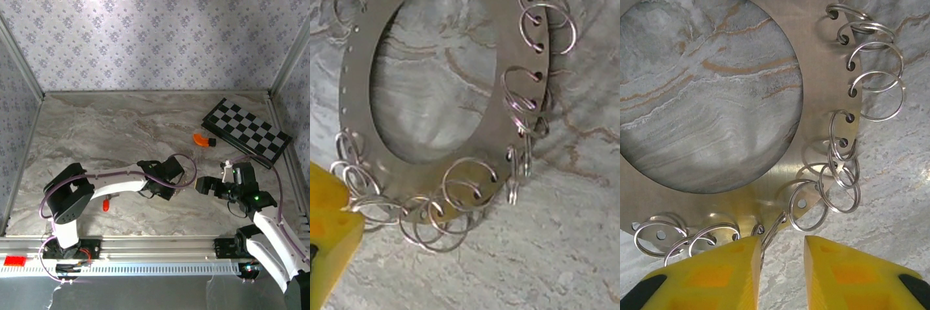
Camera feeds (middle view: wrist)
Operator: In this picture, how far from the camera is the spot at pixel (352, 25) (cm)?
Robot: Approximately 29.1cm.
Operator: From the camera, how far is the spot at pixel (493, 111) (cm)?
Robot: Approximately 21.5cm.
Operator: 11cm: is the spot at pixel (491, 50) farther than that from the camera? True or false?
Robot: True.
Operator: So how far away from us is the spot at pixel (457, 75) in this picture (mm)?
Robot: Approximately 234mm.
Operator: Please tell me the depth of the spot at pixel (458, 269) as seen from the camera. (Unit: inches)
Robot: Approximately 8.9in.
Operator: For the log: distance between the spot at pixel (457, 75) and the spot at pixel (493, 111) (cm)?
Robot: Approximately 2.9cm.
